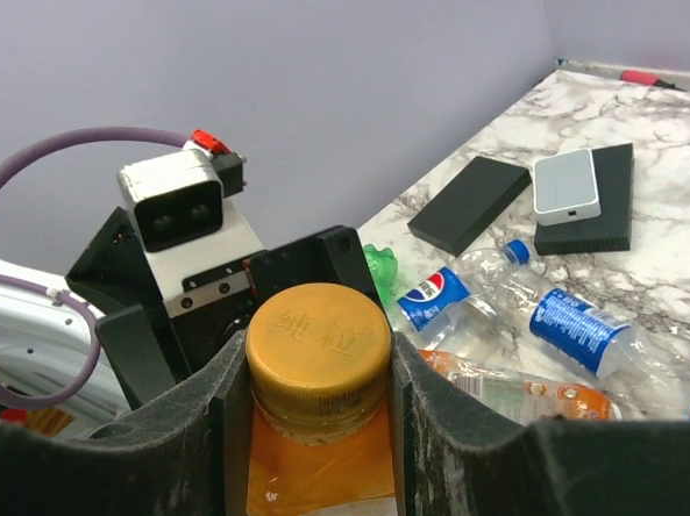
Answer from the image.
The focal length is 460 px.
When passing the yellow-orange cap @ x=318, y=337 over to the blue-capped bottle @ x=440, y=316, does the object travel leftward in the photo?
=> No.
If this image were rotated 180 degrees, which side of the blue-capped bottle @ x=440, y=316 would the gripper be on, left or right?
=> Right.
